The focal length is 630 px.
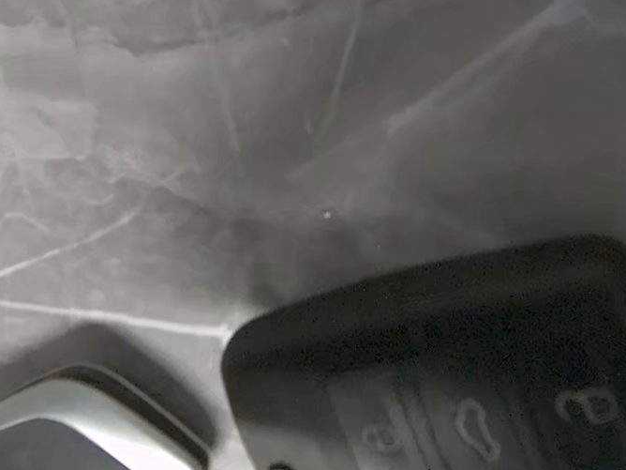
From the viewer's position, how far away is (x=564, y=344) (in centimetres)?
8.3

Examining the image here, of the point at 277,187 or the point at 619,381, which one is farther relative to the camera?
the point at 277,187

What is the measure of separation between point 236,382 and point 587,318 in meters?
0.05

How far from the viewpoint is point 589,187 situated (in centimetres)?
8.8

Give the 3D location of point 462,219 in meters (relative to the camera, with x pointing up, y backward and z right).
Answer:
(0.002, -0.096, 0.021)

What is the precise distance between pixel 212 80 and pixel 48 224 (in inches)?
2.01

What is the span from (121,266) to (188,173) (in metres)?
0.03

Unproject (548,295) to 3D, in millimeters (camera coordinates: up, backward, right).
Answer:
(-7, -83, 29)

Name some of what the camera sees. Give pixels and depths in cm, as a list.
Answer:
- black flip key [483, 382]: 8.8 cm

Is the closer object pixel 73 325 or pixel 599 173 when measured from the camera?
pixel 599 173

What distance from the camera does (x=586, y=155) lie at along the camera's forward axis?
87mm

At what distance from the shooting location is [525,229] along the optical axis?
0.09 meters

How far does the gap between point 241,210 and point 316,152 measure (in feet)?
0.06

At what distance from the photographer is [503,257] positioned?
0.297 ft

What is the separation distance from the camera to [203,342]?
0.12 metres

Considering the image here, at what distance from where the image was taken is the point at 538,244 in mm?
91

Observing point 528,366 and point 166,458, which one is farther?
point 166,458

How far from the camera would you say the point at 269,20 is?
0.319ft
